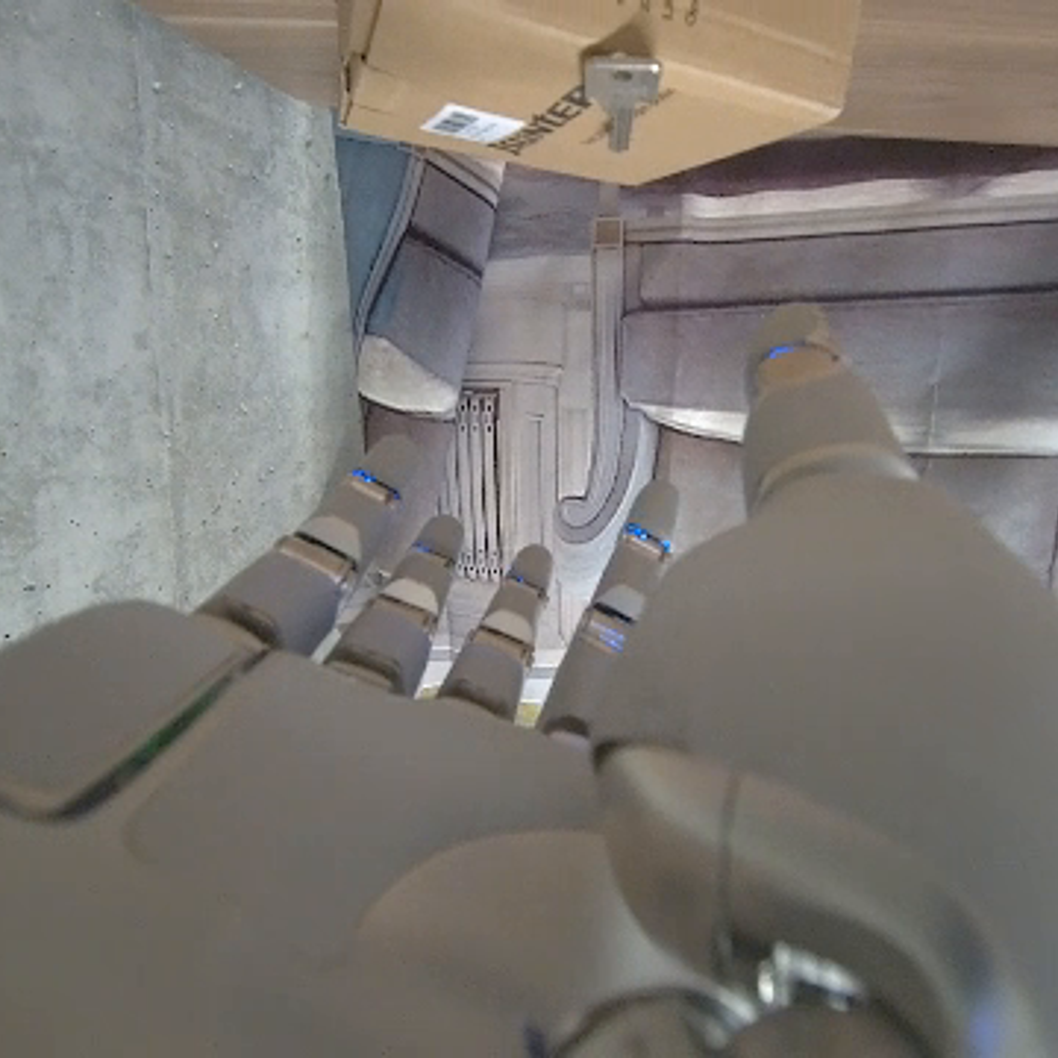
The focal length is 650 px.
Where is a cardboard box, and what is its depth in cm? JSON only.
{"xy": [462, 69], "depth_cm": 20.7}
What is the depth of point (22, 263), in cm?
36.3
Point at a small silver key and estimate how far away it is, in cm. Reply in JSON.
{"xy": [618, 74], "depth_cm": 19.3}
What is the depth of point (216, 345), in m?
0.514
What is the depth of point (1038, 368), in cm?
53.5
